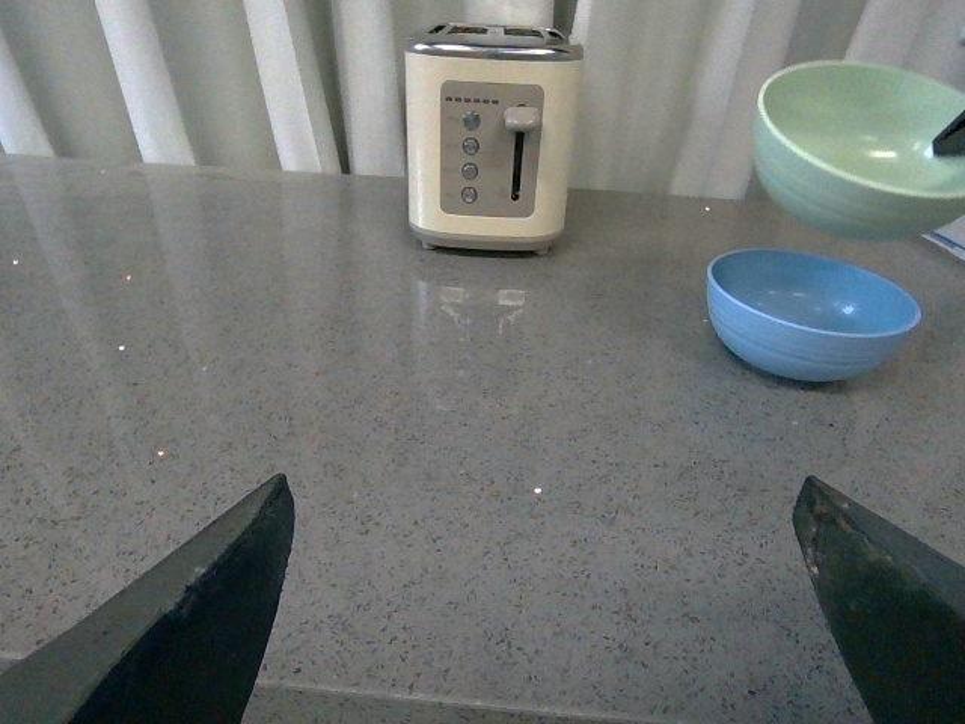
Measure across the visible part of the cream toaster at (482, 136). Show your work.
Physical size ≈ 14.1 cm
Endpoints: (408, 133), (572, 141)
Size in the image = √((572 − 408)² + (141 − 133)²) = 164 px
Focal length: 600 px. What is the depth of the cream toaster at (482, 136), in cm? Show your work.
Distance = focal length × physical size / size in the image = 600 × 14.1 / 164 = 51.6 cm
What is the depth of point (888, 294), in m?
0.413
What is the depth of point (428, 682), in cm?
22.4
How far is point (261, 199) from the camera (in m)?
0.701
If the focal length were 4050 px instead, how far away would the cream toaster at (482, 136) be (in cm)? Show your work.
Distance = focal length × physical size / size in the image = 4050 × 14.1 / 164 = 348.2 cm
